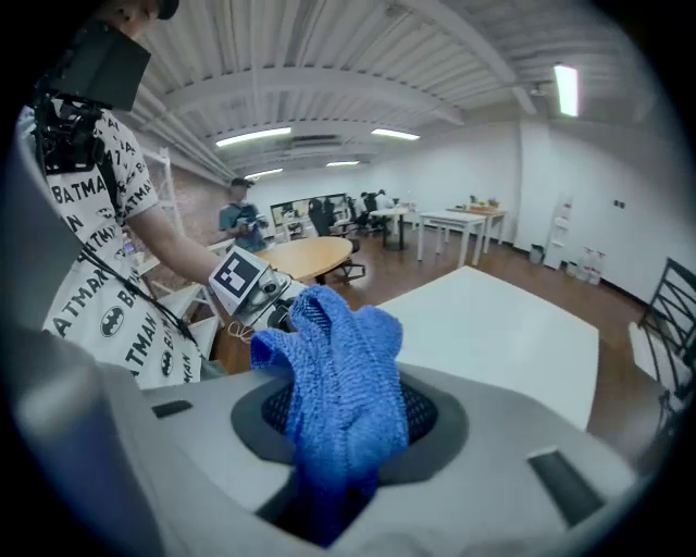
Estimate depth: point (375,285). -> 218.4 cm
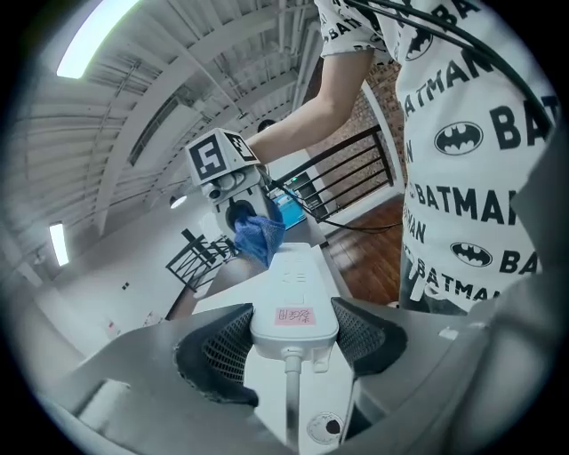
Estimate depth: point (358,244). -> 131.2 cm
